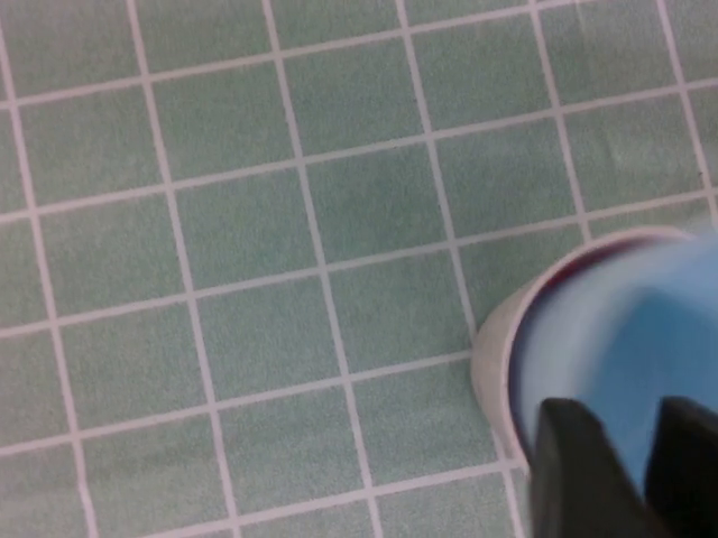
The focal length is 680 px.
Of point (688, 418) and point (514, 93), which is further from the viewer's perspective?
point (514, 93)

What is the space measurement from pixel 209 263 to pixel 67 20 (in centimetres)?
11.9

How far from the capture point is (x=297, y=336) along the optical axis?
0.884 ft

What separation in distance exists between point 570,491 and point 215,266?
20.9 cm

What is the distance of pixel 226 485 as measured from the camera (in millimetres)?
261

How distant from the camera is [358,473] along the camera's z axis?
0.860 ft

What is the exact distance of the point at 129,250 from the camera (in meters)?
0.27

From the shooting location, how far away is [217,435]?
0.864ft

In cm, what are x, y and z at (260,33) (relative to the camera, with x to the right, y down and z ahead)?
(-4.2, -10.2, 28.8)

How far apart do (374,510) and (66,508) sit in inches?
4.54

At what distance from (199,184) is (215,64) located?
0.05 metres

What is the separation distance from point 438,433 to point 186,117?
0.535 feet

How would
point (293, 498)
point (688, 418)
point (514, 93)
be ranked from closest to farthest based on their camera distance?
point (688, 418) → point (293, 498) → point (514, 93)

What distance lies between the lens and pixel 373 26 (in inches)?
11.39

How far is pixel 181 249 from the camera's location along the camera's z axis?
0.27 metres

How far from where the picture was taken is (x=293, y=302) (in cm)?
27.1

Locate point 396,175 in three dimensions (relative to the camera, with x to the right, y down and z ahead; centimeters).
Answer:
(1.5, -4.1, 28.0)

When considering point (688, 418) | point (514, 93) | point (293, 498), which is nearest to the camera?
point (688, 418)

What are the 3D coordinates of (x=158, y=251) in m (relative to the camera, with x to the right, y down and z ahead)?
(-0.080, -0.010, 0.273)

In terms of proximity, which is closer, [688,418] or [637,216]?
[688,418]

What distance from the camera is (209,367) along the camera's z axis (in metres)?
0.27

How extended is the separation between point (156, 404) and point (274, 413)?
0.04 m
